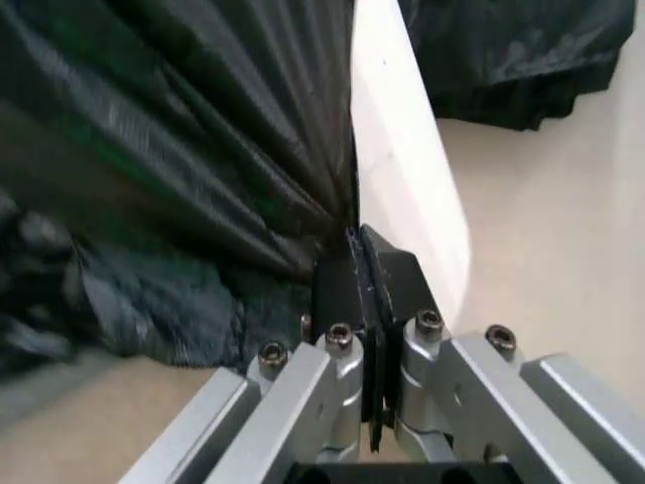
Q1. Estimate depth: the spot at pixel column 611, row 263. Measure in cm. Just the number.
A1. 37.6

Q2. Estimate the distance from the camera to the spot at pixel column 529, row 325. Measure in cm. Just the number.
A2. 43.3

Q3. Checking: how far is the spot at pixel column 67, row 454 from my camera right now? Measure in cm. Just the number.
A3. 50.5

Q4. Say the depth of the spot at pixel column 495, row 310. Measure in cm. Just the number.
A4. 45.5

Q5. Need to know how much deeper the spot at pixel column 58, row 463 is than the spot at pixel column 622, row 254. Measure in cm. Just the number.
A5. 12.3

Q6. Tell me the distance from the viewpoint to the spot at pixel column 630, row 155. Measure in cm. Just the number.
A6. 35.5

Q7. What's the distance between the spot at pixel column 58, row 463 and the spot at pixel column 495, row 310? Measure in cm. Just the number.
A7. 66.4

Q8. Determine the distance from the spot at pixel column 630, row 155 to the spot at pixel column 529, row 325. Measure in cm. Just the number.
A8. 18.1

